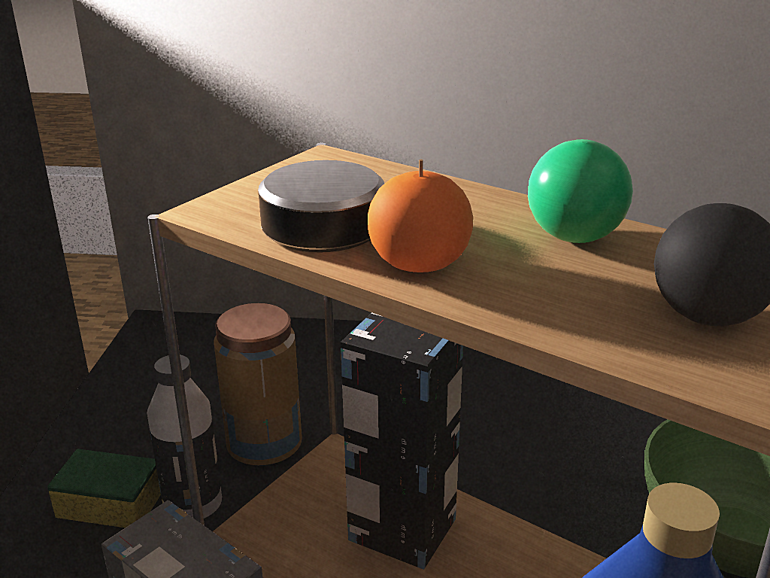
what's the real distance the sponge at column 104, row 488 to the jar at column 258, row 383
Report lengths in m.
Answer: 0.167 meters
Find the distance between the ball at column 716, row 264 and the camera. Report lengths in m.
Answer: 0.438 meters
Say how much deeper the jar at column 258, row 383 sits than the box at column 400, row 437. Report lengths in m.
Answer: 0.141 meters
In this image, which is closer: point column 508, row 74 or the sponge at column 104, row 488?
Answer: the sponge at column 104, row 488
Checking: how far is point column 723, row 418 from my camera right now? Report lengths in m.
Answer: 0.408 meters
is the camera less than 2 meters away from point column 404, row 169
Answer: yes
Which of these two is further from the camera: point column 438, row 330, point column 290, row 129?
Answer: point column 290, row 129
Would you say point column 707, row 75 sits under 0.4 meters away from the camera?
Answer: no
